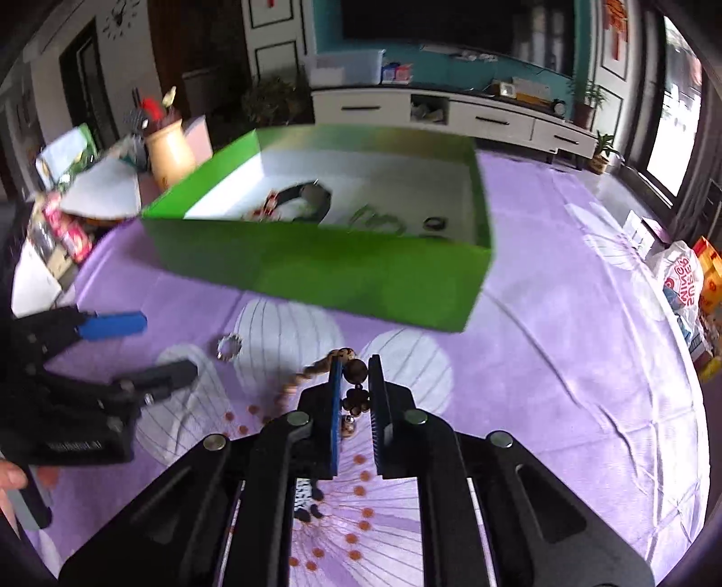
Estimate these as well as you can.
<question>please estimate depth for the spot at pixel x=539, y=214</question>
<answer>27.5 centimeters.</answer>
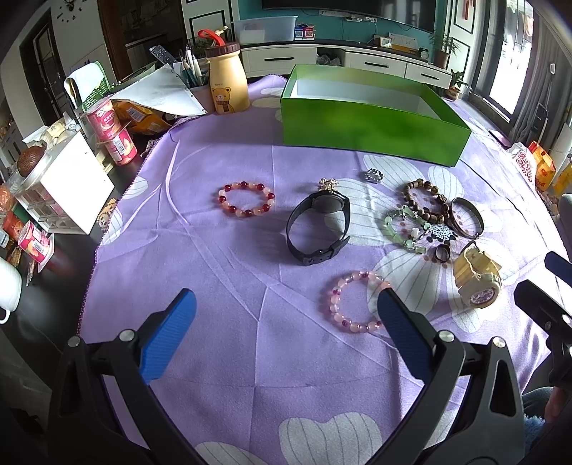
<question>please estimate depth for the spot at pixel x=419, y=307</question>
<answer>15.8 centimeters.</answer>
